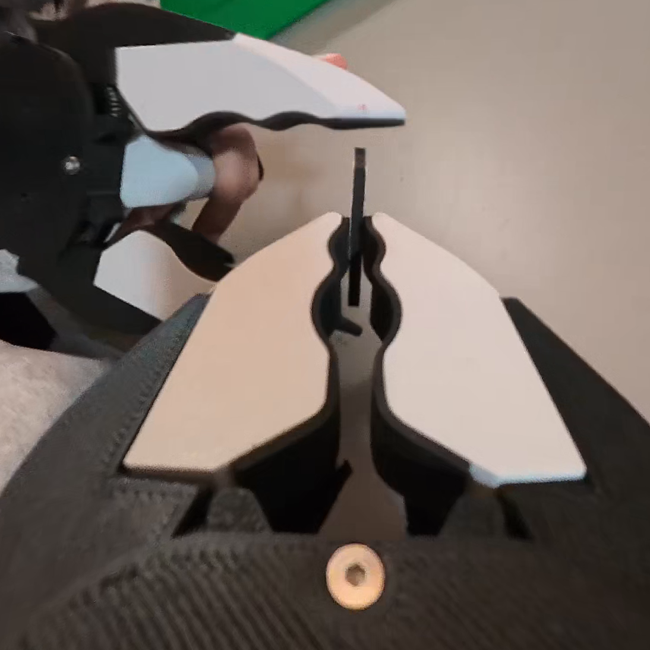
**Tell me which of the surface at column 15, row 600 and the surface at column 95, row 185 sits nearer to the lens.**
surface at column 15, row 600

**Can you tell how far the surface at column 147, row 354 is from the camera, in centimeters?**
8.6

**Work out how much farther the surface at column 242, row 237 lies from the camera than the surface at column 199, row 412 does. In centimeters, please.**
23.1

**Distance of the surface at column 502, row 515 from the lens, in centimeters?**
6.3

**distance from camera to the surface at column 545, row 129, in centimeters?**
24.1

